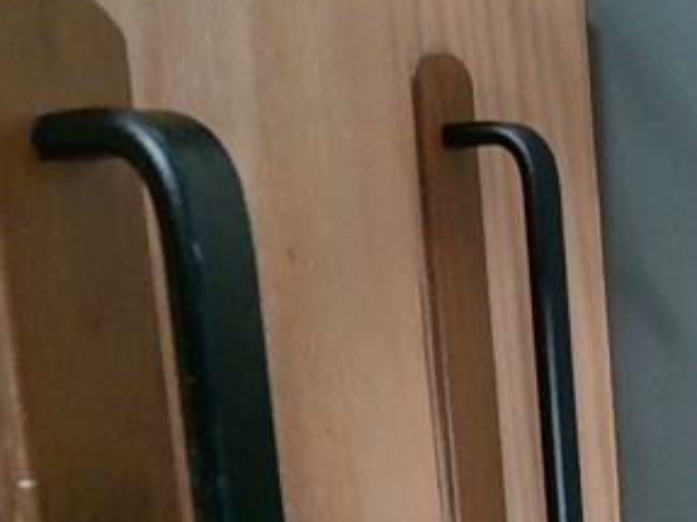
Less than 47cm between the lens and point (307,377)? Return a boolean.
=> true
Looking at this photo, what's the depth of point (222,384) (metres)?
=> 0.138m.
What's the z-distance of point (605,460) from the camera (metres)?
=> That's 0.378m.
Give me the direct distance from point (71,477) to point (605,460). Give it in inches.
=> Looks like 10.8in.
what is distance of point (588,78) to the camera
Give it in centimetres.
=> Roughly 38.0cm.
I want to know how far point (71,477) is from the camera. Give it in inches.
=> It's roughly 6.0in from the lens.
